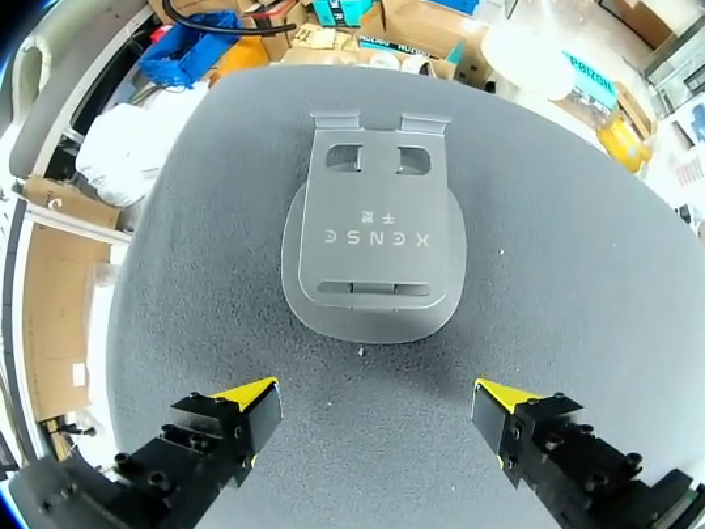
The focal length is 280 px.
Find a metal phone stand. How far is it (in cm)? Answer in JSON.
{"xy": [374, 246], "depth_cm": 10.4}
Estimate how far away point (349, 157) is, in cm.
11.2
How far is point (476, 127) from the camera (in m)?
0.129
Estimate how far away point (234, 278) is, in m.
0.119
